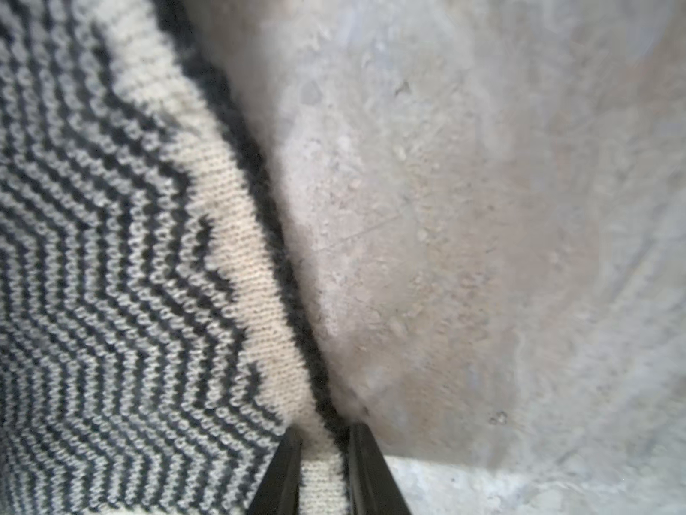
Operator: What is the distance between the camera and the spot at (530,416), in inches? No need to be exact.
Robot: 3 in or so.
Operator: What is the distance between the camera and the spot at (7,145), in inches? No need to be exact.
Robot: 3 in or so.
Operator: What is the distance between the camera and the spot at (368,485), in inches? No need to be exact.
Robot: 3 in or so.
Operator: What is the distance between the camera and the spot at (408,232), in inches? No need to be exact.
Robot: 3 in or so.
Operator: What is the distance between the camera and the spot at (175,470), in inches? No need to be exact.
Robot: 4 in or so.
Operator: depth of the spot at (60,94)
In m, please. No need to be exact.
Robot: Roughly 0.07 m.
